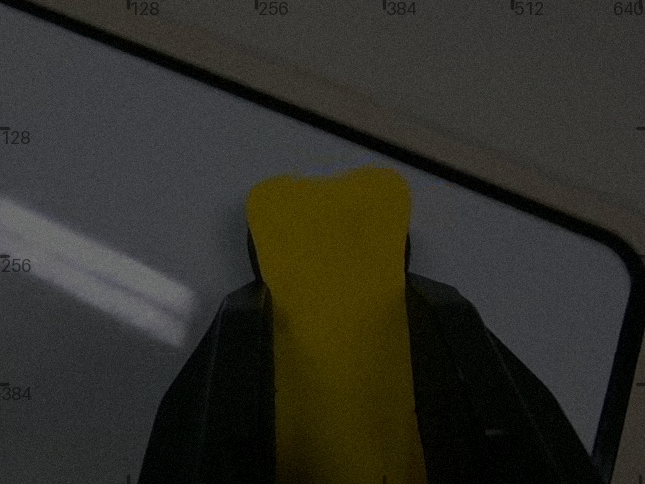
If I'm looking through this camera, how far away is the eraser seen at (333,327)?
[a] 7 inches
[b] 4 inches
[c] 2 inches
[b] 4 inches
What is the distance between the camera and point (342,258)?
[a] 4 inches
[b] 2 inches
[a] 4 inches
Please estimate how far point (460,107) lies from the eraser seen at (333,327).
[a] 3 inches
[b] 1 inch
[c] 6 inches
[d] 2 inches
[a] 3 inches
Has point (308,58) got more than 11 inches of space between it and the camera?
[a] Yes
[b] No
[b] No
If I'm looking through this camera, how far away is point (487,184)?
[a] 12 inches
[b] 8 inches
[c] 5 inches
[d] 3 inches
[c] 5 inches
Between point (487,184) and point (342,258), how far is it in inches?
2 inches.
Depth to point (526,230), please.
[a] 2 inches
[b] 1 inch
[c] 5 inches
[c] 5 inches
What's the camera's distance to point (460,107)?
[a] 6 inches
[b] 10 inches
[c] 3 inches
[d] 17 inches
[a] 6 inches
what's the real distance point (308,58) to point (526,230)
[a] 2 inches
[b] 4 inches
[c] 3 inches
[c] 3 inches
